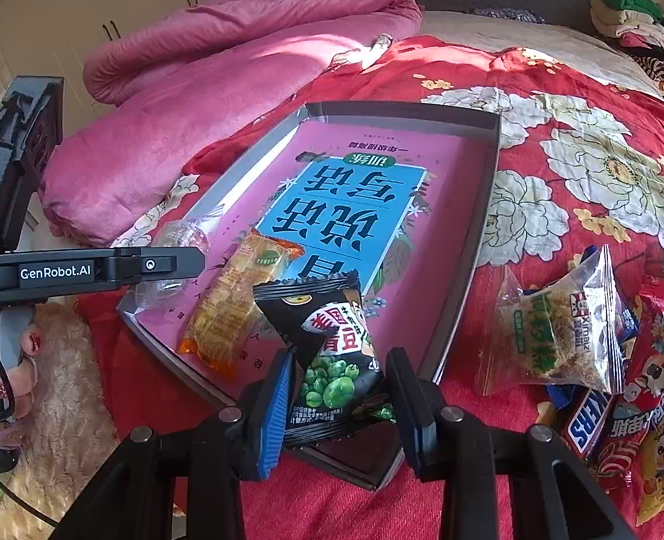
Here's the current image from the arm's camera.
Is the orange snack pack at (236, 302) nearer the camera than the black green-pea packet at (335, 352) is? No
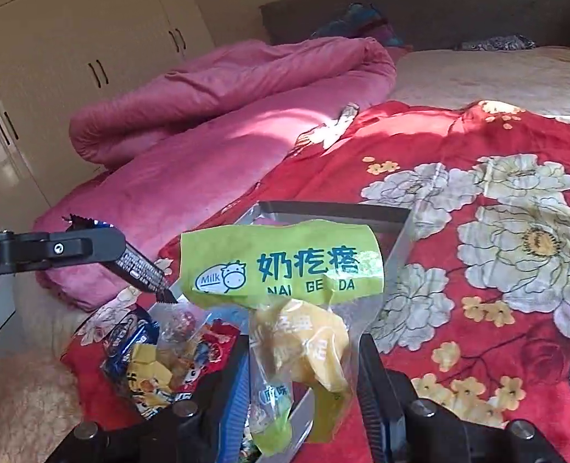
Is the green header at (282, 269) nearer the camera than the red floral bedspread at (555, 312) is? Yes
